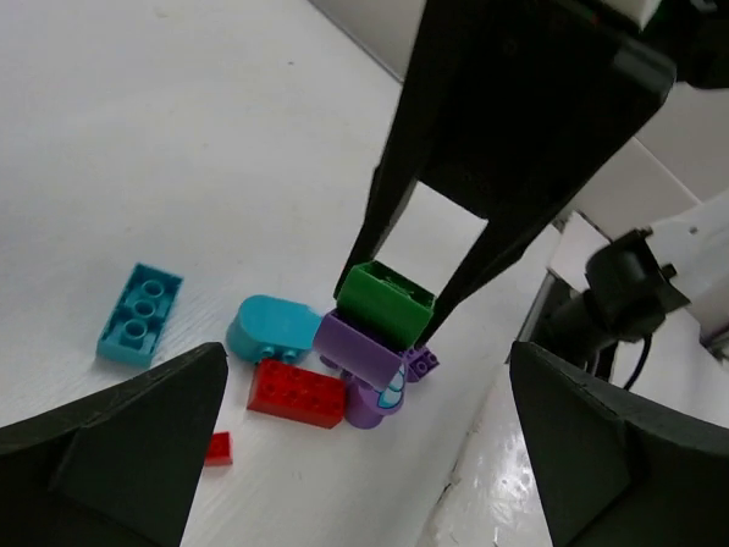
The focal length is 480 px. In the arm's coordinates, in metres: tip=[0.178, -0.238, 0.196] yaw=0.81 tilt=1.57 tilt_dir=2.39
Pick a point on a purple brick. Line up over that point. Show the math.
Purple brick: pixel (340, 342)
Spot straight below the gripper: (220, 509)
Error right in the picture ≈ 0.000 m
Error up in the picture ≈ 0.017 m
Picture right, in the arm's axes = (cos(yaw), sin(yaw)) = (cos(0.81), sin(0.81)) = (0.689, 0.724)
Picture up, in the arm's axes = (-sin(yaw), cos(yaw)) = (-0.724, 0.689)
Move = error right × picture right + error up × picture up = 0.000 × (0.689, 0.724) + 0.017 × (-0.724, 0.689) = (-0.012, 0.012) m
New position = tip + move = (0.178, -0.238) + (-0.012, 0.012) = (0.166, -0.226) m
Distance to move = √((-0.012)² + 0.012²) = 0.017 m
Lined up before moving (within 0.02 m)? 0.017 < 0.02, so yes
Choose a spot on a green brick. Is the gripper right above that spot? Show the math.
Green brick: pixel (392, 308)
Spot straight below the gripper: (220, 509)
Error right in the picture ≈ 0.012 m
Error up in the picture ≈ 0.024 m
Picture right, in the arm's axes = (cos(yaw), sin(yaw)) = (cos(0.81), sin(0.81)) = (0.689, 0.724)
Picture up, in the arm's axes = (-sin(yaw), cos(yaw)) = (-0.724, 0.689)
Move = error right × picture right + error up × picture up = 0.012 × (0.689, 0.724) + 0.024 × (-0.724, 0.689) = (-0.009, 0.025) m
New position = tip + move = (0.178, -0.238) + (-0.009, 0.025) = (0.169, -0.213) m
Distance to move = √((-0.009)² + 0.025²) = 0.027 m
Lined up (within 0.02 m)? 0.027 ≥ 0.02, so no
